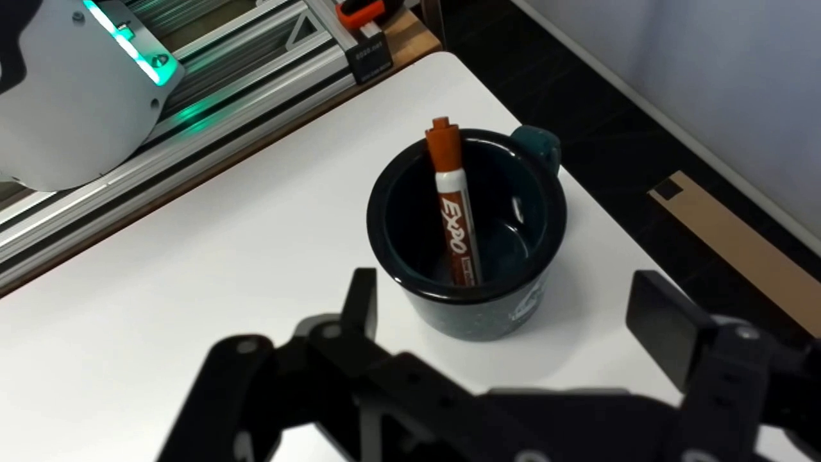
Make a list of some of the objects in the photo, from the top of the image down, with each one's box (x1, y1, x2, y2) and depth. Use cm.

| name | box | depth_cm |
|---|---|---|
| brown expo marker | [425, 117, 482, 286] | 25.1 |
| dark green mug | [367, 126, 566, 341] | 28.5 |
| brown cardboard strip | [648, 171, 821, 337] | 99.4 |

